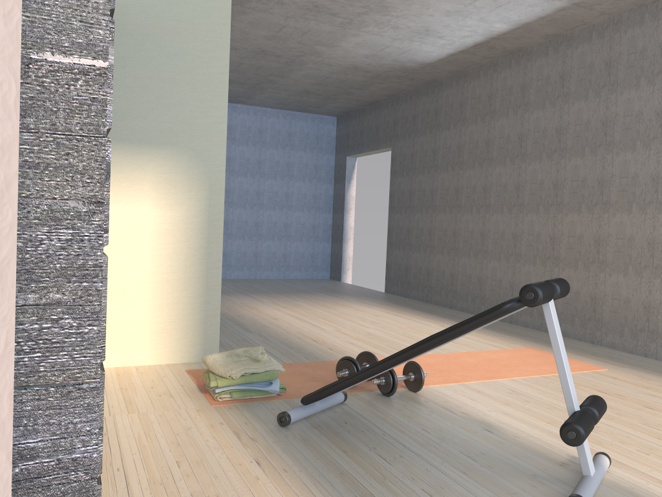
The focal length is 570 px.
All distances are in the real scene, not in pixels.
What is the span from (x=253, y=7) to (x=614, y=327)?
4070mm

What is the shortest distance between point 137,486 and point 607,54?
4842 mm

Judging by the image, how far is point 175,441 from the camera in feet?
7.79

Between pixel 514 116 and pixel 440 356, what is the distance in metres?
2.93

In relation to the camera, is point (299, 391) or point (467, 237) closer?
point (299, 391)

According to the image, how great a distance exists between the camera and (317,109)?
917 cm

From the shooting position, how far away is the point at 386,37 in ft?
18.3

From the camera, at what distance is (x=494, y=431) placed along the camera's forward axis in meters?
2.66

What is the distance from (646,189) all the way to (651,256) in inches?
20.7

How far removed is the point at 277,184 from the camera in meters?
9.39

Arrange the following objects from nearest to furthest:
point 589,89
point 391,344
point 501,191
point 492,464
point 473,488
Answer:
point 473,488 < point 492,464 < point 391,344 < point 589,89 < point 501,191

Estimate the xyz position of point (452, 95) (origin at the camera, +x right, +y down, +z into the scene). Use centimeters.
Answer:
(144, -182, 682)

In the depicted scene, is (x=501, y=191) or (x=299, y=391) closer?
(x=299, y=391)

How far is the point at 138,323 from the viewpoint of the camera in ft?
11.6

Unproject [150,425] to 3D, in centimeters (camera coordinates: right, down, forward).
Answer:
(-80, 78, 254)

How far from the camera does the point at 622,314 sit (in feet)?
15.3

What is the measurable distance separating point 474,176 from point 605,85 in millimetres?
1796

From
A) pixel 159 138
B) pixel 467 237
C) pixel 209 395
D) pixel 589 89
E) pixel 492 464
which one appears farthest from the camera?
pixel 467 237

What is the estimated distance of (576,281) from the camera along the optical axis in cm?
510

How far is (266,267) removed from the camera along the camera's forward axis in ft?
30.8

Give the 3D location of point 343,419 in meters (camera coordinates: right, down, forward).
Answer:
(0.06, 0.81, 2.74)

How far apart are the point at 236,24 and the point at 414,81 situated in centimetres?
265

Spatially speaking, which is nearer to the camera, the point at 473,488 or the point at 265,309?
the point at 473,488
